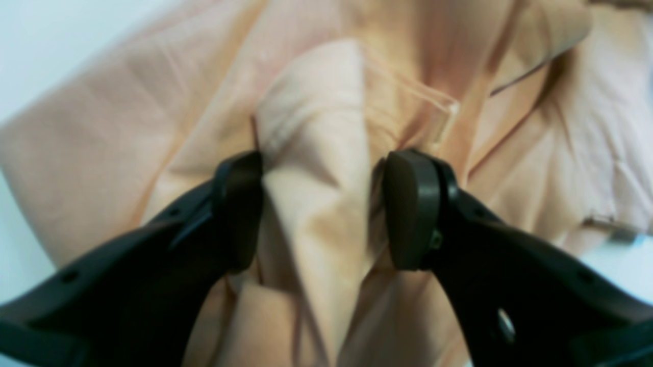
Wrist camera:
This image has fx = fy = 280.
The z-distance from the camera to the surface at <141, 71> is 0.11 metres.
From the viewpoint of this photo, the surface at <46, 164> is 0.10 metres away.
The z-distance from the camera to the surface at <610, 240> is 0.13 metres.
Of the surface at <128, 329> and the surface at <132, 150>, nearest the camera position is the surface at <128, 329>.
The segment joining the surface at <141, 71> and the surface at <610, 240> has a length of 0.23 metres.
The surface at <40, 258> appears at a camera distance of 0.12 metres.
The surface at <173, 125> and the surface at <46, 164> are 0.05 metres apart.
